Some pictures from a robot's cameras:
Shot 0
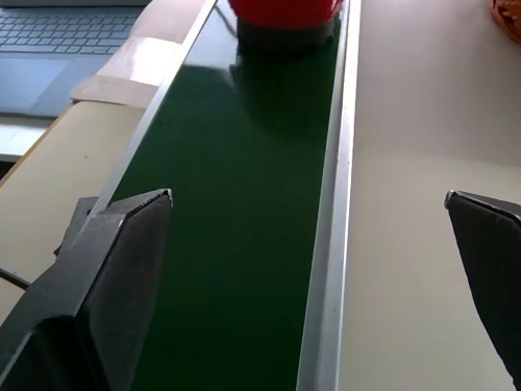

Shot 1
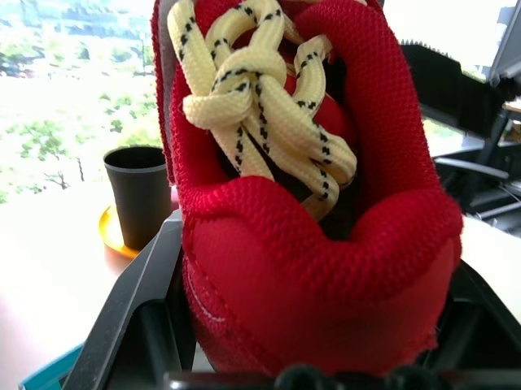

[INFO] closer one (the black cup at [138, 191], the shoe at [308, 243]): the shoe
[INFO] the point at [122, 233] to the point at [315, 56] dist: 39.6 cm
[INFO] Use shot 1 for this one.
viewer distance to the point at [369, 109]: 6.3 cm
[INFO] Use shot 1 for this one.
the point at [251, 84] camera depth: 6.0 cm
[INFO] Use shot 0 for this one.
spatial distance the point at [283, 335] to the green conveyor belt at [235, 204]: 5.1 cm
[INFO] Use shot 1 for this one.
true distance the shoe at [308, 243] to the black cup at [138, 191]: 34.2 cm
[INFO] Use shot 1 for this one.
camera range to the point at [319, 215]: 6.8 cm
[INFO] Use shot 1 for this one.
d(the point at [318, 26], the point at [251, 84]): 2.2 cm
